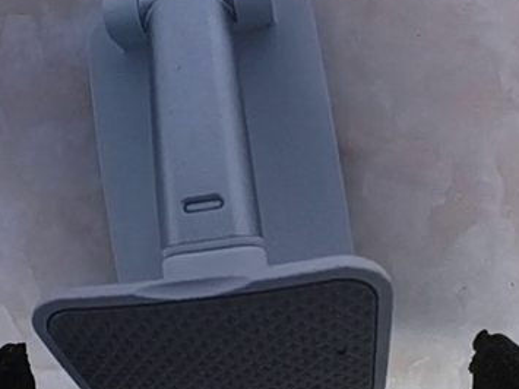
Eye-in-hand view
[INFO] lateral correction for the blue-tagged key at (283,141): No blue-tagged key visible
